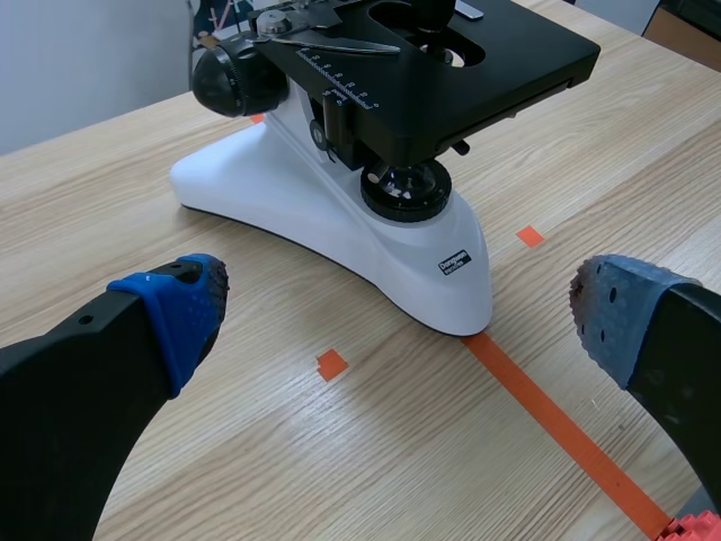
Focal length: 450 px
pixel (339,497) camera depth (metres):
0.267
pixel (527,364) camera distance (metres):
0.322
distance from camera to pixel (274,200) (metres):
0.342
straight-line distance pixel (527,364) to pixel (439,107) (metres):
0.205
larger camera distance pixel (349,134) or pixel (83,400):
pixel (349,134)
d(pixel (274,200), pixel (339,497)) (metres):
0.215
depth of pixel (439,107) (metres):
0.196
